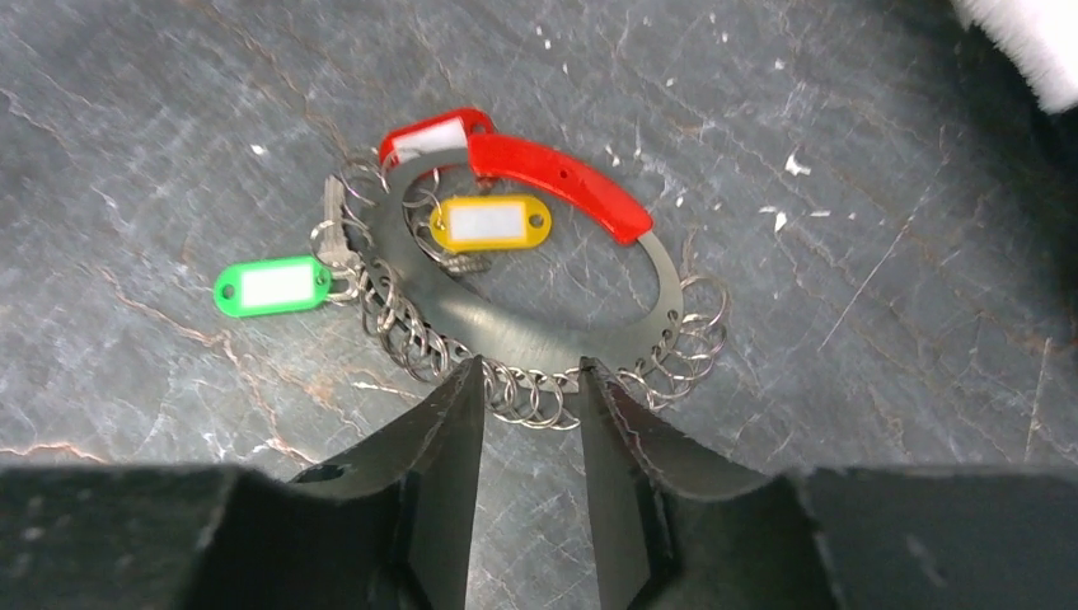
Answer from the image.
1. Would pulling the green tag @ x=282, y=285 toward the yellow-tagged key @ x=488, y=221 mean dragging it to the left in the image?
no
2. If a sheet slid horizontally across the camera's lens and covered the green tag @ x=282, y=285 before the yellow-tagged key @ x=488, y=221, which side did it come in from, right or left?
left
